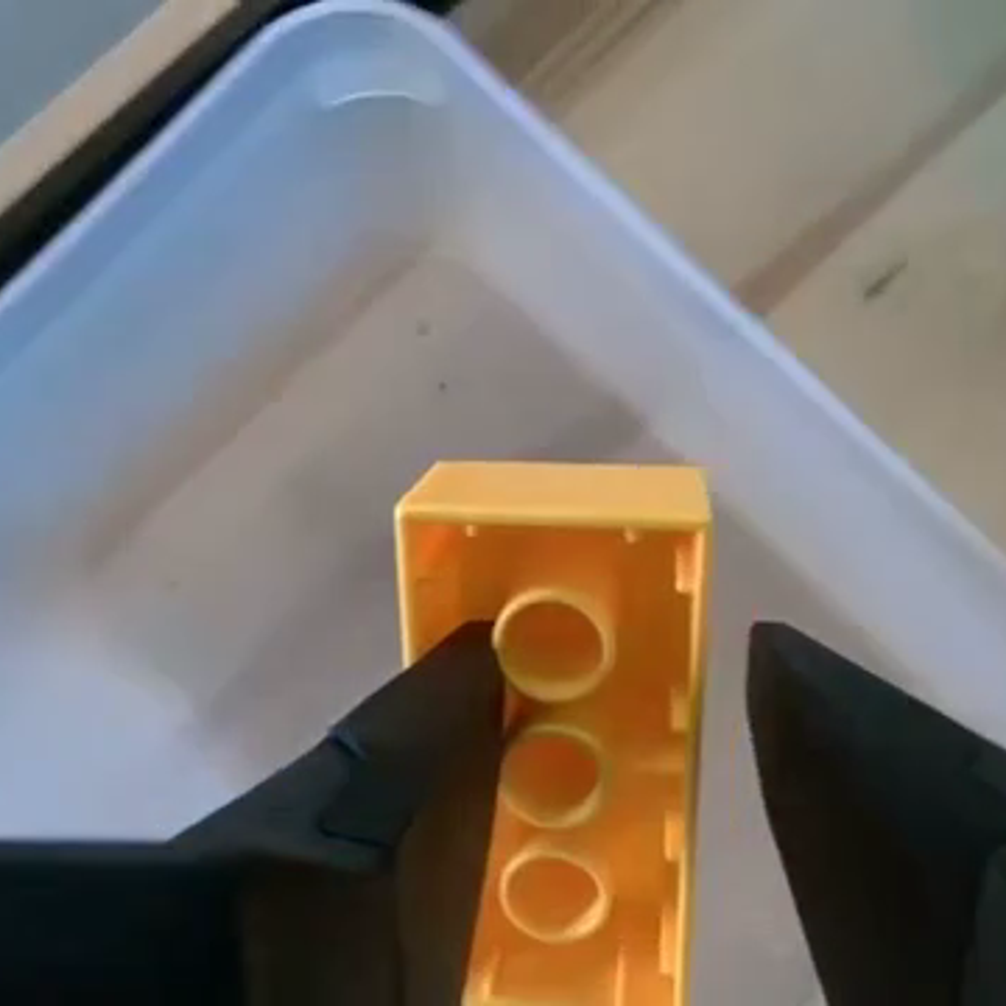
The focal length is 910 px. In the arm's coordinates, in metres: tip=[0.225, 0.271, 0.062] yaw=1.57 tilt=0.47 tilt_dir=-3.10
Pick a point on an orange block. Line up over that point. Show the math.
Orange block: pixel (554, 549)
Spot straight below the gripper: (639, 669)
Gap right in the image: about -0.009 m
Gap up in the image: about 0.014 m
Image right, in the arm's axes = (cos(yaw), sin(yaw)) = (cos(1.57), sin(1.57)) = (0.001, 1.000)
Image up, in the arm's axes = (-sin(yaw), cos(yaw)) = (-1.000, 0.001)
Move = gap right * image right + gap up * image up = -0.009 * (0.001, 1.000) + 0.014 * (-1.000, 0.001) = (-0.014, -0.009) m
Target = tip + move = (0.225, 0.271) + (-0.014, -0.009) = (0.211, 0.262) m
Length of the move = sqrt((-0.014)^2 + (-0.009)^2) = 0.017 m
Lined up before the move (within 0.02 m)? 0.017 < 0.02, so yes
